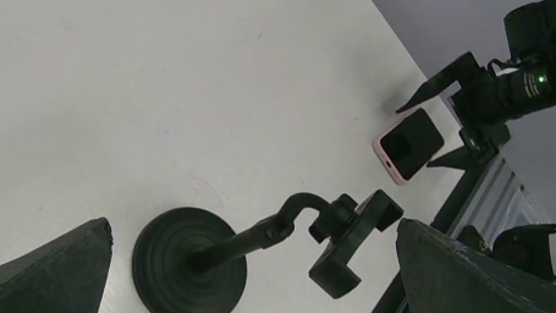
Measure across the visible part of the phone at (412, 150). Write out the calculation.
Actual span ≈ 7.2 cm
Endpoints: (394, 125), (423, 164)
Span in the image = √((423 - 394)² + (164 - 125)²) = 49 px
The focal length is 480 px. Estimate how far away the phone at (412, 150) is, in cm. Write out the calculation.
Depth = focal length · actual span / span in the image = 480 · 7.2 / 49 = 70.5 cm
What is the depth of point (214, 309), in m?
0.435
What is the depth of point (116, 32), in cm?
49.4
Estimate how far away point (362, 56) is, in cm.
72.0
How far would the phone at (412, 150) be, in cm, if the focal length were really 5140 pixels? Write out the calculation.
Depth = focal length · actual span / span in the image = 5140 · 7.2 / 49 = 755.3 cm
